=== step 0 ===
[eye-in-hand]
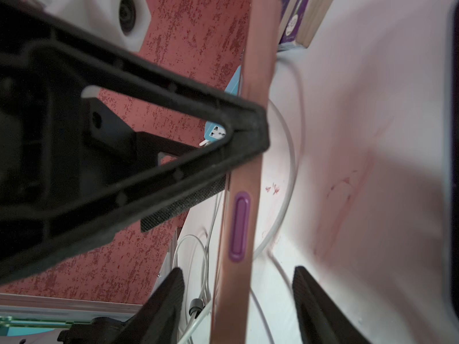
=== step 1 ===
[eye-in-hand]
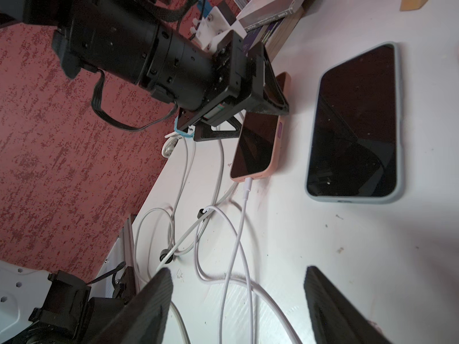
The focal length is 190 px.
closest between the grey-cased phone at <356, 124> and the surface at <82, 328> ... the grey-cased phone at <356, 124>
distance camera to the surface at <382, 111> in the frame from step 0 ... 0.12 meters
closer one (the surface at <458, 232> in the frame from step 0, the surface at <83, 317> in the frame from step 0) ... the surface at <458, 232> in the frame from step 0
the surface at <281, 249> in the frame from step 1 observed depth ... 0.19 meters
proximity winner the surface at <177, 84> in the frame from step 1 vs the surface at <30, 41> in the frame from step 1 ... the surface at <177, 84> in the frame from step 1
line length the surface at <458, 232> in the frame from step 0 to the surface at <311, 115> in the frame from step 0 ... 0.13 meters
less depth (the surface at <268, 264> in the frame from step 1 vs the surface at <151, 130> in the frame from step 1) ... the surface at <268, 264> in the frame from step 1
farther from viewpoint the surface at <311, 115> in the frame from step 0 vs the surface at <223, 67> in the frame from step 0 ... the surface at <223, 67> in the frame from step 0
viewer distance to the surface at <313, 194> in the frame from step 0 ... 0.15 meters
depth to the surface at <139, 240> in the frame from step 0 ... 0.60 meters
